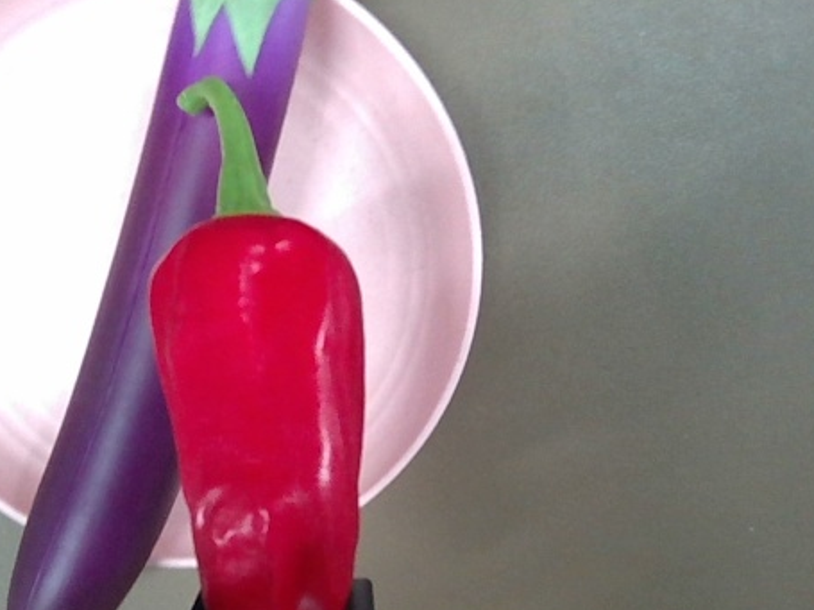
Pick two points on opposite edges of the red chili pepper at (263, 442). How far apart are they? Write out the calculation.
Physical size ~ 3.7 cm
Opposite edges: (176, 442), (362, 442)
Size in the image = 362 - 176 = 186 px
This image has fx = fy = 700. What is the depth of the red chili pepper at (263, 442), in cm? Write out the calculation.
Distance from the camera = focal length * physical size / size in the image = 700 * 3.7 / 186 = 13.9 cm
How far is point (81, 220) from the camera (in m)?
0.24
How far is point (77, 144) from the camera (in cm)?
23.1
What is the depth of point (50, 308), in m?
0.24
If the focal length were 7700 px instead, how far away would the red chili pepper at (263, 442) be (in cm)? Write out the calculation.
Distance from the camera = focal length * physical size / size in the image = 7700 * 3.7 / 186 = 153.2 cm
